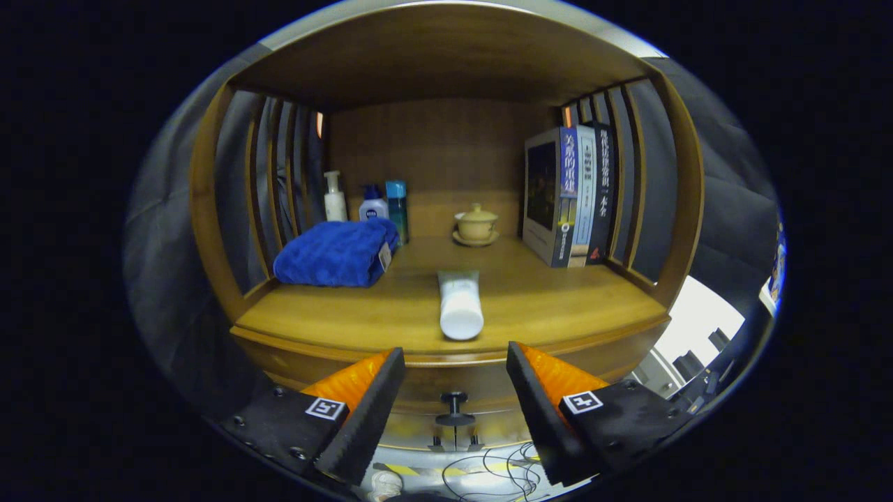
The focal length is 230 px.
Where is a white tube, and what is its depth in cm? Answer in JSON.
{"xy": [460, 305], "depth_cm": 19.7}
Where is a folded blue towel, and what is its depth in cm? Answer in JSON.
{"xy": [335, 254], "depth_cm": 29.8}
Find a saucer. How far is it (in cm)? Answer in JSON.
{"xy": [476, 242], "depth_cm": 45.8}
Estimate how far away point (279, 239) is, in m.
0.31
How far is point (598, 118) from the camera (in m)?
0.28
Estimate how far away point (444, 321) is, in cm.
19.8
